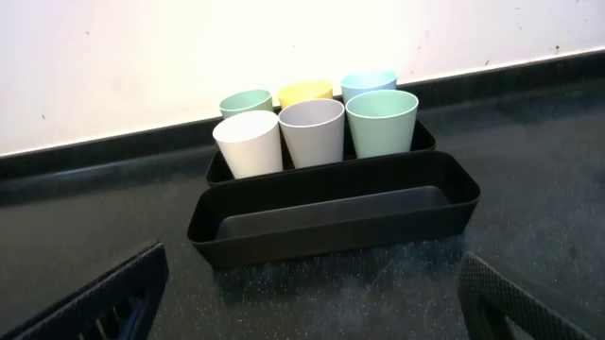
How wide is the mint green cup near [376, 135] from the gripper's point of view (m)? 0.065 metres.
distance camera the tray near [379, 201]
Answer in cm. 32.8 centimetres.
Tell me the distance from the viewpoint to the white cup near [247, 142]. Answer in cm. 32.0 centimetres.
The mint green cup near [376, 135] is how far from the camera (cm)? 31.5 centimetres.
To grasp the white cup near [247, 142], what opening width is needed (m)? 0.065 metres.
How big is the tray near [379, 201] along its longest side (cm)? 26.1 centimetres.
